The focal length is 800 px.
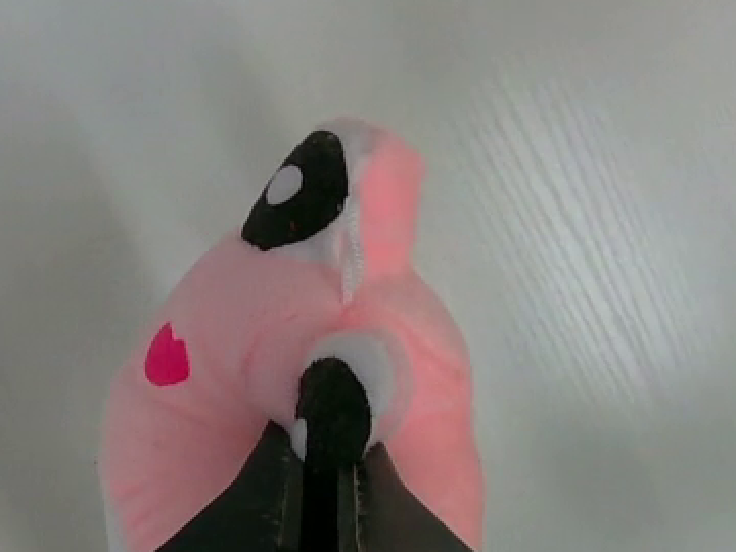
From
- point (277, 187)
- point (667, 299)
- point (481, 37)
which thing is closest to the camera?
point (277, 187)

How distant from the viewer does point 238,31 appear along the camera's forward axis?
1.024ft

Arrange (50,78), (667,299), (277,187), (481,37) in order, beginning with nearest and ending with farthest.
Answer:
(277,187) → (50,78) → (481,37) → (667,299)

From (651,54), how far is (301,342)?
261 millimetres

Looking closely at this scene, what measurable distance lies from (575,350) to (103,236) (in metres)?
0.202

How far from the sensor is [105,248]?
30.9cm

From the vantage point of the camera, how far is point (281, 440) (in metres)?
0.126

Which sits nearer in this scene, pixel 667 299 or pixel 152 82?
pixel 152 82

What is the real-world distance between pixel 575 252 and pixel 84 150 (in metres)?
0.204

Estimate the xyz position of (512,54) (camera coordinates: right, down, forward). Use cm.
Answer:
(5.7, -8.9, 33.2)

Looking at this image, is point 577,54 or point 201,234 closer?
point 201,234

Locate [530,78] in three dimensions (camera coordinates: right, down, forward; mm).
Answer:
(65, -79, 334)

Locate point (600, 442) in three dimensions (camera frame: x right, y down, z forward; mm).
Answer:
(102, 74, 354)

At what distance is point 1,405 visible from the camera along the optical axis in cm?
30.7

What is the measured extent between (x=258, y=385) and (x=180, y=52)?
8.11 inches

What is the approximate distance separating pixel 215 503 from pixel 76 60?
25.0 centimetres

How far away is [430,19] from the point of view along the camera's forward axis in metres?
0.325

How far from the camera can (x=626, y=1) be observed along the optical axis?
33.8 centimetres

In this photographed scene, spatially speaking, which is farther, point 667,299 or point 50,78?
point 667,299

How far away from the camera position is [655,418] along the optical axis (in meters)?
0.357

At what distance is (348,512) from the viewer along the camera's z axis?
96 mm

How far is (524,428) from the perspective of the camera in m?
0.347

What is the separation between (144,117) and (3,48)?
0.057 metres
